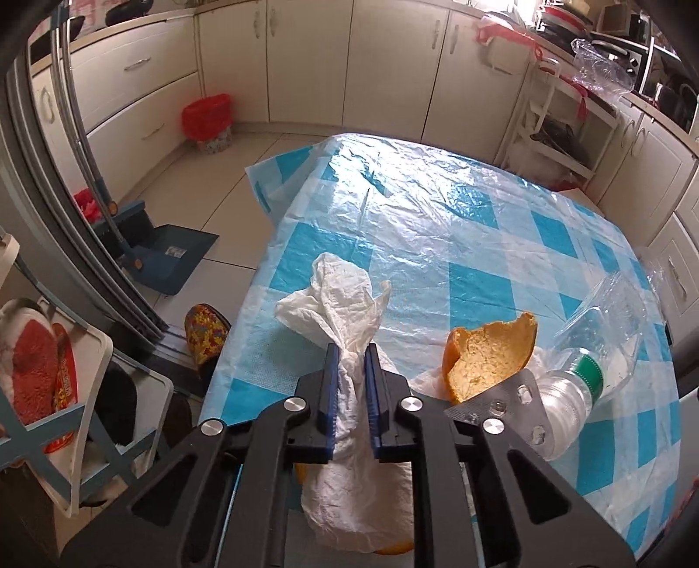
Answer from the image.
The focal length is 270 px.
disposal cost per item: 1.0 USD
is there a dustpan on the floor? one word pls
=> Yes
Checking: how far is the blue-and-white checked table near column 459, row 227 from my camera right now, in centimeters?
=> about 20.4 cm
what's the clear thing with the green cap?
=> It's a clear plastic bottle.
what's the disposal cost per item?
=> 1.0 USD
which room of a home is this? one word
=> Kitchen
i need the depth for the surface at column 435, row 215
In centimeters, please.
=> about 20.8 cm
